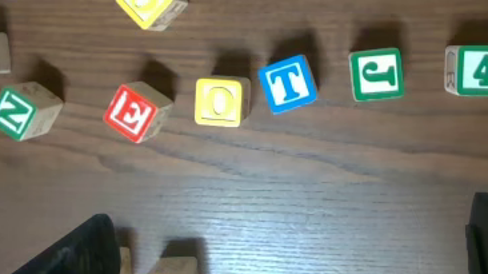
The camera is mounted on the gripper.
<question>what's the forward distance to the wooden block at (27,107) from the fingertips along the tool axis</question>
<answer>about 18.9 cm</answer>
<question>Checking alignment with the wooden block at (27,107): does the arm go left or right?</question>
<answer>left</answer>
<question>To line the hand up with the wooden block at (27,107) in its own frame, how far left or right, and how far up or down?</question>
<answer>left 17.5 cm; down 6.9 cm</answer>
